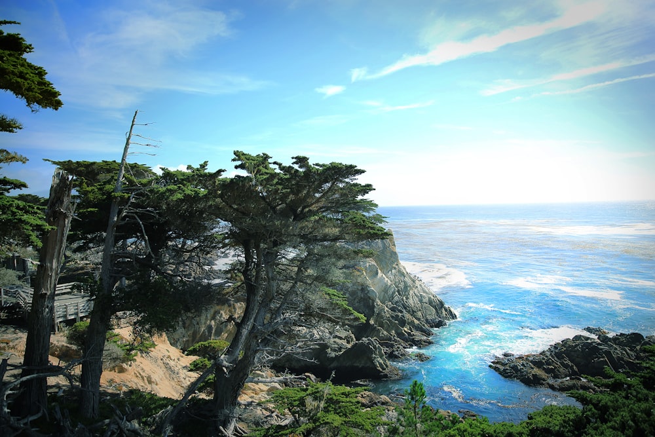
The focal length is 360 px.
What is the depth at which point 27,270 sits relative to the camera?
52.7 ft

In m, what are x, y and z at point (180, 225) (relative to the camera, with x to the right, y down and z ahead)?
(-3.94, 0.19, 9.75)

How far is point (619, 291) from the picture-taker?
35.0 m

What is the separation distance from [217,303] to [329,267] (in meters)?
3.70

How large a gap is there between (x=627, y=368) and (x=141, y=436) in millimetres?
23107

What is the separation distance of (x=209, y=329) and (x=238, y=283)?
895 cm

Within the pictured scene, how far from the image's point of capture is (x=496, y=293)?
37969 millimetres

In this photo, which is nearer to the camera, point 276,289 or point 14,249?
point 14,249

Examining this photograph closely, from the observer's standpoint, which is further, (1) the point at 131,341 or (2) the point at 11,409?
(1) the point at 131,341

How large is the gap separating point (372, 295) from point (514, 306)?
1616 centimetres

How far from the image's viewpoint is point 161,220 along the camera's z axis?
9.22 m

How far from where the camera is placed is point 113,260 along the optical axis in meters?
9.54

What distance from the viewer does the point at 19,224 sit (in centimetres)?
633

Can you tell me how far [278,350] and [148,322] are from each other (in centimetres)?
370

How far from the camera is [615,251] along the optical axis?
56625 mm

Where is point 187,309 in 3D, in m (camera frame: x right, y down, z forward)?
(-3.76, 2.44, 9.74)

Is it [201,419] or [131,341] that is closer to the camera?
[201,419]

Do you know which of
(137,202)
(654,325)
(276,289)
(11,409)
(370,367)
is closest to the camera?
(11,409)

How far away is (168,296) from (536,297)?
36495 millimetres

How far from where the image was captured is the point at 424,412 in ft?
23.4

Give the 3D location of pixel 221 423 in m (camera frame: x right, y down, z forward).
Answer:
(-3.03, 5.86, 10.40)

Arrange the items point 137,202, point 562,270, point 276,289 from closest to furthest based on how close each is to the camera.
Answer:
point 137,202 < point 276,289 < point 562,270

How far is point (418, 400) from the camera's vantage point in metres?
6.98
